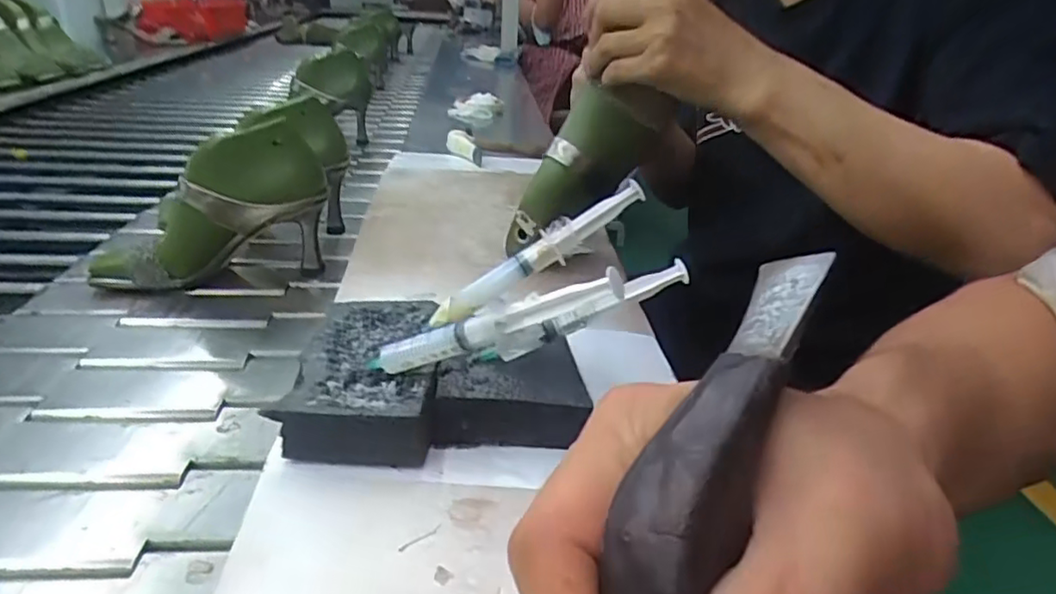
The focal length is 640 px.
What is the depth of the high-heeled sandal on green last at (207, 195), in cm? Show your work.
Edge pixels: (88, 265), (319, 241)
Physical size ≈ 22.4 cm
Size in pixels = √((319 - 88)² + (265 - 241)²) = 232 px
Depth = focal length · physical size / size in pixels = 640 · 22.4 / 232 = 61.8 cm
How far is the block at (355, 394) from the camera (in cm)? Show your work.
Edge pixels: (261, 412), (431, 412)
Physical size ≈ 10.3 cm
Size in pixels = 431 - 261 = 170 px
Depth = focal length · physical size / size in pixels = 640 · 10.3 / 170 = 38.8 cm
